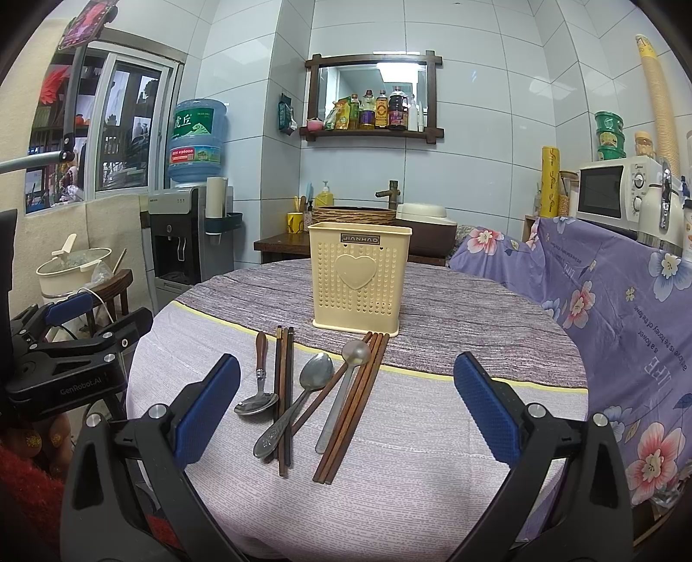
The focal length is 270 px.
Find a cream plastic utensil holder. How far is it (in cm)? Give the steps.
Location: (360, 279)
Edges: (312, 272), (403, 282)
Apparent size = sqrt((403 - 312)^2 + (282 - 272)^2) = 92 px
True size ≈ 12.9 cm
Depth = focal length * true size / apparent size = 270 * 12.9 / 92 = 37.9 cm
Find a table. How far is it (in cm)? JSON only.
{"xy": [433, 454], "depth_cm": 18.2}
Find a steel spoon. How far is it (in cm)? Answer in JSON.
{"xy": [299, 400], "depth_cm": 24.1}
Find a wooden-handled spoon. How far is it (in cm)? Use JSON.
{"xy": [258, 381], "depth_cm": 27.4}
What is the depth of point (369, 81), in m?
1.187
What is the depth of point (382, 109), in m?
1.140
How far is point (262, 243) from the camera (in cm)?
108.9
